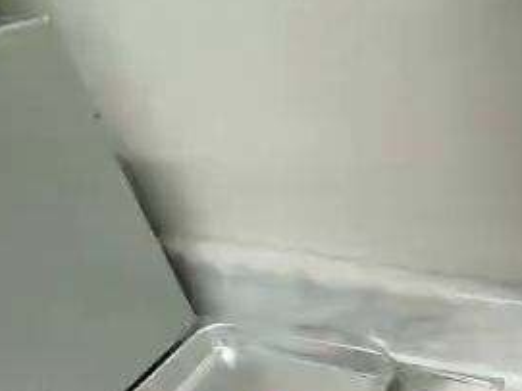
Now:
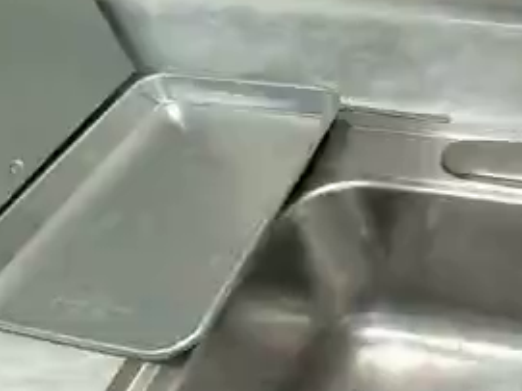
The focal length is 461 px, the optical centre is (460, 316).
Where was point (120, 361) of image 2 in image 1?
out of view
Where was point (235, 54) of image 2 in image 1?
[296, 311]
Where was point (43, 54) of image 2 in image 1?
[107, 327]
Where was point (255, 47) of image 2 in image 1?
[316, 307]
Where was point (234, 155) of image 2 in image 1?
out of view
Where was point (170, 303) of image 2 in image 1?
out of view
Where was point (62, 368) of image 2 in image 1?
out of view
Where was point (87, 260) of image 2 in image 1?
out of view
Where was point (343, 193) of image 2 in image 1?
out of view
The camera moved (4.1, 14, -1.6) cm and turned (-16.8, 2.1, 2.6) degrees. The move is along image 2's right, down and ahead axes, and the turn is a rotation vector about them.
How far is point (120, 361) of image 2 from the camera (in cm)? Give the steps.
Same point in image 1: out of view, so can't triangulate
Depth ≈ 34.4 cm
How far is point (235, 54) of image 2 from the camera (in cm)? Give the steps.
Same point in image 1: (296, 311)
Lens distortion: small
Corrected for the turn = (296, 311) rotated by (16.8, -2.1, -2.6) degrees = (265, 179)
Disparity in y = 179 - 54 = 125 px
Pixels from centre = 179 - 316 = -137 px
Depth = (focal length · move down - pixels from centre · move ahead) / disparity = (461 · 14 - (-137) · (-1.6)) / 125 = (6454 - 219.2) / 125 = 6234.8 / 125 = 49.9 cm
